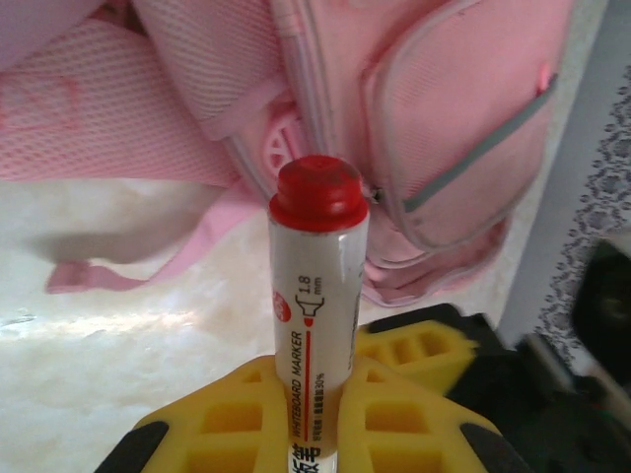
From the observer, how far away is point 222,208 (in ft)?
0.725

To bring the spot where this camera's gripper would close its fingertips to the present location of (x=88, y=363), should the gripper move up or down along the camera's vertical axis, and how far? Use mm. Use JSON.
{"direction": "down", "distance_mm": 30}

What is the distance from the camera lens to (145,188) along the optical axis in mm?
196

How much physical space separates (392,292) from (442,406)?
0.219 metres

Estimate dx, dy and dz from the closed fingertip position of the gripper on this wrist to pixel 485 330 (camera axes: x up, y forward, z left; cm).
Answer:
(-0.1, 5.6, -6.8)

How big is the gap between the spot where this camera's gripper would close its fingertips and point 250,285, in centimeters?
17.3

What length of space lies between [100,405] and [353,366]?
19.0 centimetres

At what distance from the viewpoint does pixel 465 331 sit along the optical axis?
0.148m

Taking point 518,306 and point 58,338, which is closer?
point 58,338

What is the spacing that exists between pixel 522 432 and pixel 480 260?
0.754ft

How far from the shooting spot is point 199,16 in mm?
147

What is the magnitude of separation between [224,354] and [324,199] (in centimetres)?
22.6

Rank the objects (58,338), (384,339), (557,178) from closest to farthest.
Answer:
(384,339) < (58,338) < (557,178)

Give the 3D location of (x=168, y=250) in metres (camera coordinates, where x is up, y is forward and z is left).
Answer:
(-0.006, 0.214, 0.078)

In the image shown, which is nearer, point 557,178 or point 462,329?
point 462,329

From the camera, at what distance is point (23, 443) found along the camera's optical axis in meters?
0.191

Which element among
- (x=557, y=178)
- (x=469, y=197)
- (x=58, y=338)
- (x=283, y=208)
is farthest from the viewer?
(x=557, y=178)

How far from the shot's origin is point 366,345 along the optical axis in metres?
0.145

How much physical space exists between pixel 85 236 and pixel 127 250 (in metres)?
0.022

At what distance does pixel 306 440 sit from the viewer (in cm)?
8.1

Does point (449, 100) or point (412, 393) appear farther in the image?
point (449, 100)

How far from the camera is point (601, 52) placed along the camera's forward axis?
2.102 ft

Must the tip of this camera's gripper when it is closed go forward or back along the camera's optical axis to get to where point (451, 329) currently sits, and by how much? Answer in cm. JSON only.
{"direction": "forward", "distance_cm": 5.4}

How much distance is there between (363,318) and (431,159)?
0.185 metres

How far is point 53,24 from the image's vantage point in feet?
0.449

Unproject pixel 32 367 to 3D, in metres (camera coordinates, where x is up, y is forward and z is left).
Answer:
(-0.061, 0.183, 0.133)

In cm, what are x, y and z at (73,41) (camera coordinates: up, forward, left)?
(7.4, 14.3, 8.8)
